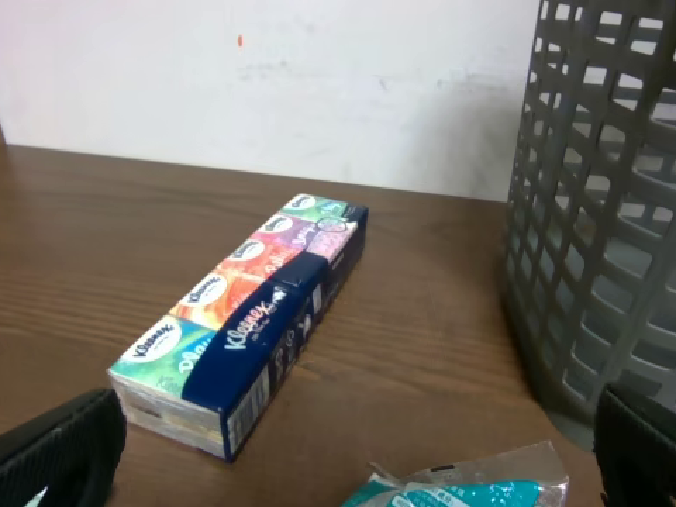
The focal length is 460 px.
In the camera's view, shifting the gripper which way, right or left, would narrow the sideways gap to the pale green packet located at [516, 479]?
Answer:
right
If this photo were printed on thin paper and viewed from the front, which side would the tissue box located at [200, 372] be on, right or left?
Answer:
left
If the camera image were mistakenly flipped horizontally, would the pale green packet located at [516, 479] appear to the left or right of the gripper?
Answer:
left
